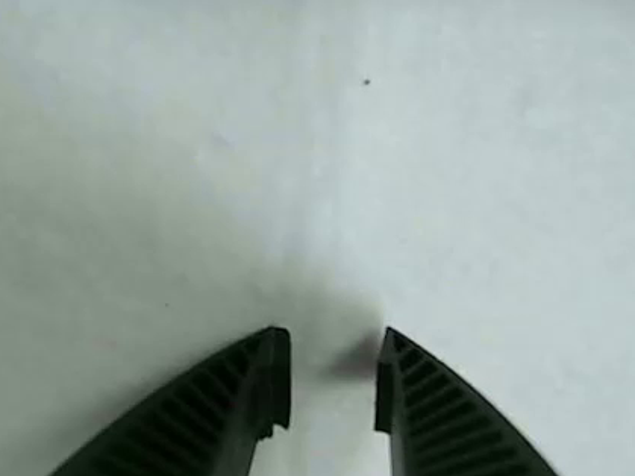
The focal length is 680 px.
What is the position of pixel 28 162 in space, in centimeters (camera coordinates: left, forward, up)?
(4.4, 10.6, 1.1)

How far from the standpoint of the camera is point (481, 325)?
127 millimetres

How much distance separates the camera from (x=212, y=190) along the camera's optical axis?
0.11 meters

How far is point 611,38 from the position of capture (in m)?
0.12

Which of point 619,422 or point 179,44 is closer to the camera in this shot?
point 179,44

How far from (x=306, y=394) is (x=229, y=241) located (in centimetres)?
3.1

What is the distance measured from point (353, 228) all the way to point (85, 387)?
5.2cm

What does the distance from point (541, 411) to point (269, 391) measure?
5.7 centimetres

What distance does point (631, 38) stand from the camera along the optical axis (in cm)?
12.5

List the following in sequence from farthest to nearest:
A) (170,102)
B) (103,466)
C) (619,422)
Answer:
1. (619,422)
2. (170,102)
3. (103,466)

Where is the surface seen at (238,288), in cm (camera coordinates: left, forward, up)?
(1.3, 11.6, -0.9)

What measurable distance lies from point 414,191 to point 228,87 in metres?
0.04

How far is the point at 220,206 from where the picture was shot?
11.3 centimetres

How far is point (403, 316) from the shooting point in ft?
0.40

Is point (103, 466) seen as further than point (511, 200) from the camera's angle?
No

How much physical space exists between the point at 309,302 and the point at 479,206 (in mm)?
35

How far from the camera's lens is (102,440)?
0.09 m

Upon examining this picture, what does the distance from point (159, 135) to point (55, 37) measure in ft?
0.07

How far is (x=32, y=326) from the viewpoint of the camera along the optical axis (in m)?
0.11

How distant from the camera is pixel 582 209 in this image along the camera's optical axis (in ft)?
0.42

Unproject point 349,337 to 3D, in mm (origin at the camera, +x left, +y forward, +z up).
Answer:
(-6, 121, -18)

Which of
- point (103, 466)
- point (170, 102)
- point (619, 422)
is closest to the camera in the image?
point (103, 466)
